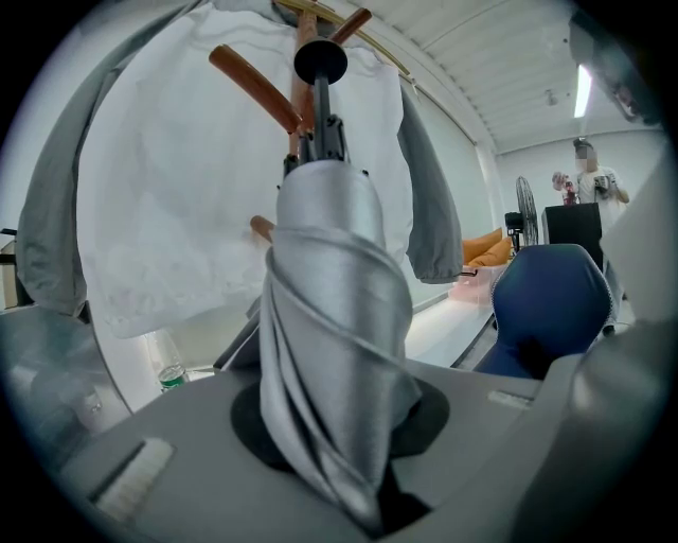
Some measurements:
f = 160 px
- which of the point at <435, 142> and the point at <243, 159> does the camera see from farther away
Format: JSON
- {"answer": "point at <435, 142>"}
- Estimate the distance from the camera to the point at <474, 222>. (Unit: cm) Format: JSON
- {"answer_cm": 138.1}
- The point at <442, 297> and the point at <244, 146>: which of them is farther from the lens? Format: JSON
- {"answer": "point at <442, 297>"}
